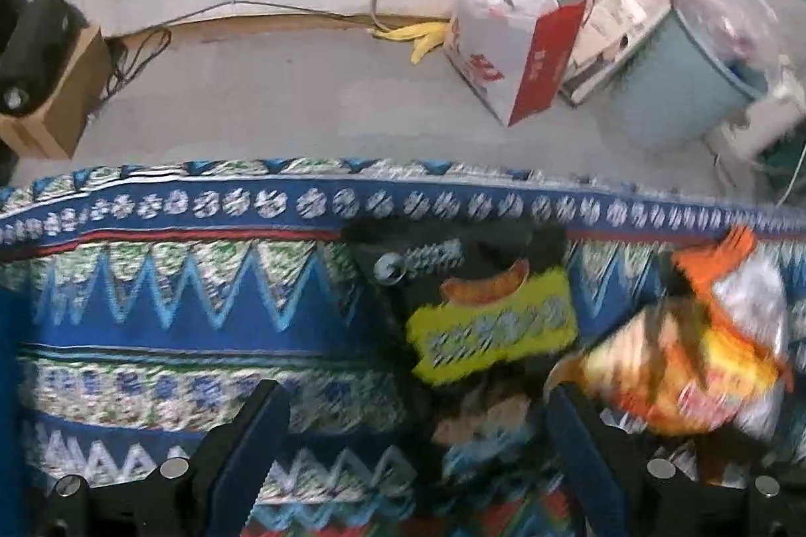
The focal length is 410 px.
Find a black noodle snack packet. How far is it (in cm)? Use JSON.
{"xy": [476, 300], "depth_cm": 14.5}
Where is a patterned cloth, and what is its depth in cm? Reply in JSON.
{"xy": [180, 285], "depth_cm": 14.4}
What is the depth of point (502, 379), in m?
0.145
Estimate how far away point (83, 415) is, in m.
0.119
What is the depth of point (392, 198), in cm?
16.4
